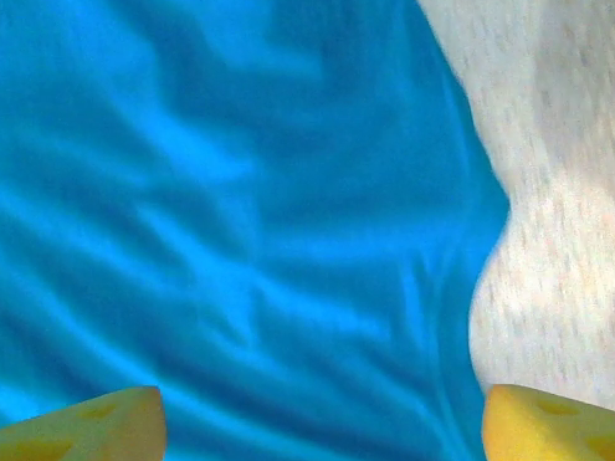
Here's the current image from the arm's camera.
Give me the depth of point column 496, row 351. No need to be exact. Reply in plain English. Its depth is about 23cm.
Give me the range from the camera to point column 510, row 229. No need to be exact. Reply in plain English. I'd estimate 22cm.
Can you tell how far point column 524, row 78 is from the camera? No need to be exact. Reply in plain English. I'd estimate 22cm.
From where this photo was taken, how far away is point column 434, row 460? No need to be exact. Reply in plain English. It's 22cm away.
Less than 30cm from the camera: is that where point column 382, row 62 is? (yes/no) Yes
